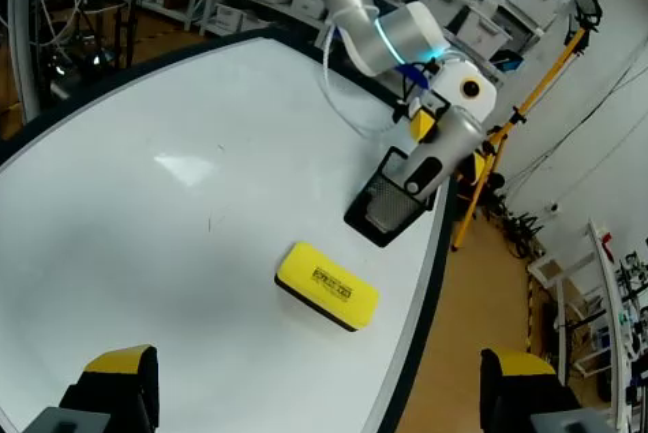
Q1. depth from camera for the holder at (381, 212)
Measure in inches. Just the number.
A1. 14.0

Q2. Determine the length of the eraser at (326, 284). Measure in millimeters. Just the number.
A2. 114

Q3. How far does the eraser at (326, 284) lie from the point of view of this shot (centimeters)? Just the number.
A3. 29.4

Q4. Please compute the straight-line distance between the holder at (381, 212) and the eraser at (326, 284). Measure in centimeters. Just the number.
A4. 12.2

